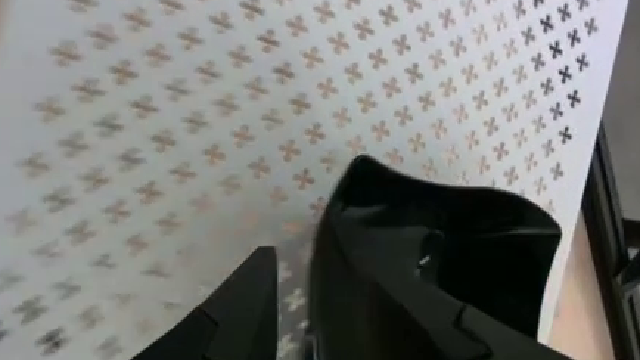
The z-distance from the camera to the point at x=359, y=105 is 17.0 centimetres.
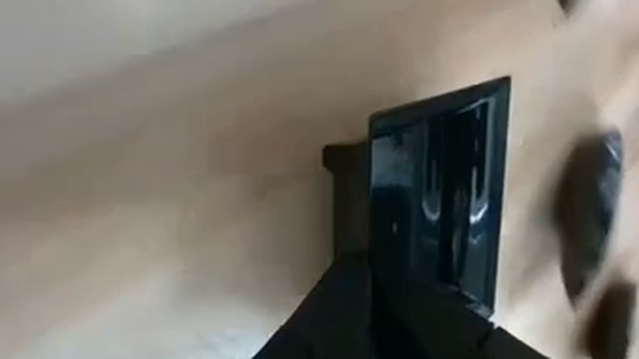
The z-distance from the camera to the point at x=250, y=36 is 10.4 centimetres.
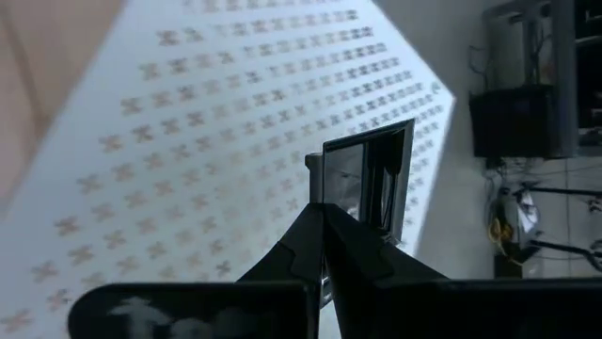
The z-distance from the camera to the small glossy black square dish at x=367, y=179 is 14.1 centimetres.
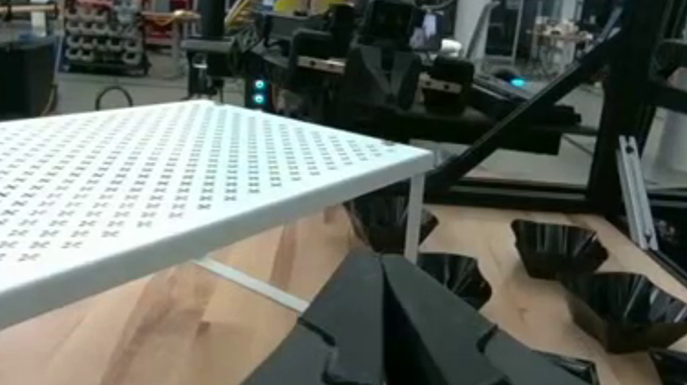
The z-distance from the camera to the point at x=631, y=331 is 46.8 centimetres.
